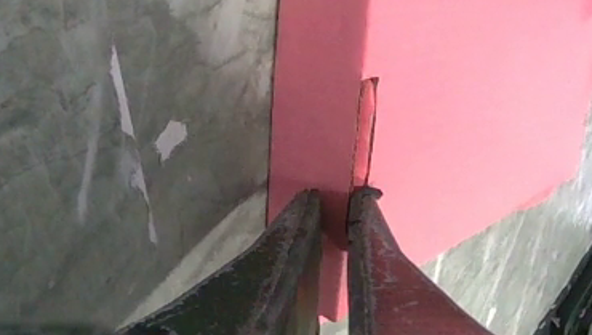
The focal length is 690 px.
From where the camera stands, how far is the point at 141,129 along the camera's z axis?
0.13 meters

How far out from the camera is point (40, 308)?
125mm

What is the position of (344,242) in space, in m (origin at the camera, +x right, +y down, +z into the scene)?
(0.011, 0.016, 0.149)

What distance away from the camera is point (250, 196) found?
0.528ft

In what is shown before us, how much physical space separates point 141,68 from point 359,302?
0.200 ft

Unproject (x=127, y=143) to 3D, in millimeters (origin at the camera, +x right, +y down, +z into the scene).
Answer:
(-30, -5, 128)

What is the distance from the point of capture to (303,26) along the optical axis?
0.471 feet

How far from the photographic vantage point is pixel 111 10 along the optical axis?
11.7 cm

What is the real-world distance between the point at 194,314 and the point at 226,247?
0.245 feet

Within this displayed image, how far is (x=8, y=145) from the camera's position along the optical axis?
0.363 feet

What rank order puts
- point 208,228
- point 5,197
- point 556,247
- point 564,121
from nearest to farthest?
point 5,197, point 208,228, point 564,121, point 556,247

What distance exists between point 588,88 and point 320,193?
0.12m

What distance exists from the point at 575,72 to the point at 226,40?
0.12 meters

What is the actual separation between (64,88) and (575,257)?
0.41 m

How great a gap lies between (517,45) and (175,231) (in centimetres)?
9.8

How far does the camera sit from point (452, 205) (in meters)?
0.18

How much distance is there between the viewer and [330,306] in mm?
156

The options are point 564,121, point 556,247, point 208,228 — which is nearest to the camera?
point 208,228

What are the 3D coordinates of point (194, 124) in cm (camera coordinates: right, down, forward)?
(-2.0, -0.9, 14.0)

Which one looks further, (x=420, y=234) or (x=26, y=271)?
(x=420, y=234)

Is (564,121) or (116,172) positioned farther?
(564,121)

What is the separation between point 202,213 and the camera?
5.89 inches
